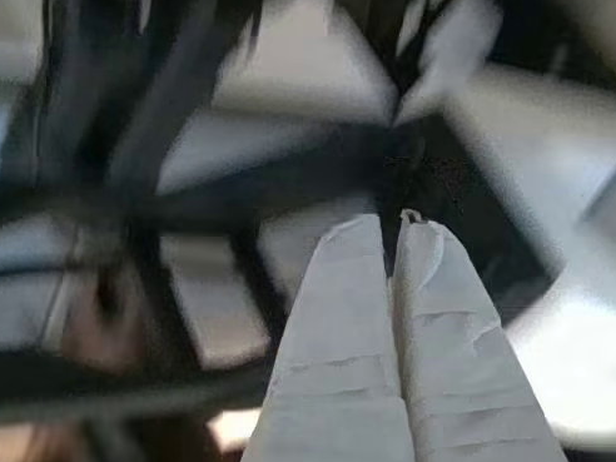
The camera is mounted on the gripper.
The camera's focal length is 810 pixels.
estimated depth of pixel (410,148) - 34.6 cm
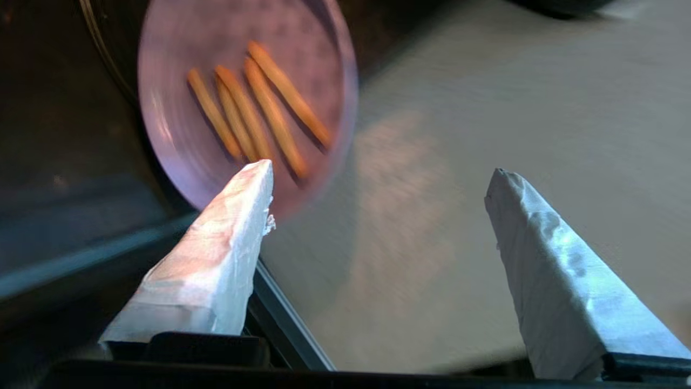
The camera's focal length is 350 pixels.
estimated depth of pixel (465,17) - 25.3 cm
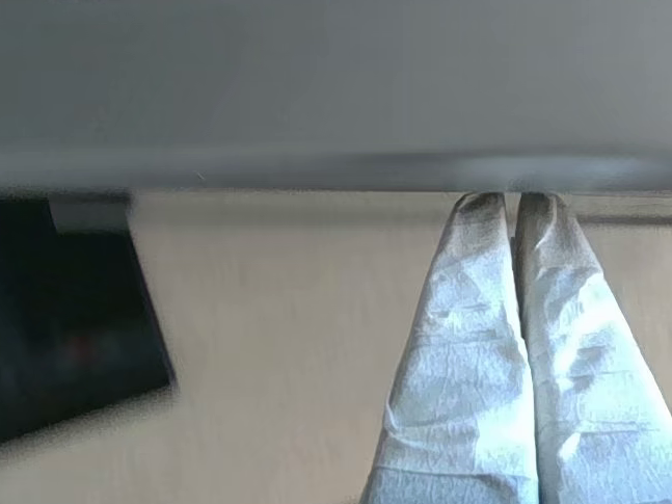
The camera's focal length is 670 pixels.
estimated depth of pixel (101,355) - 44.6 cm
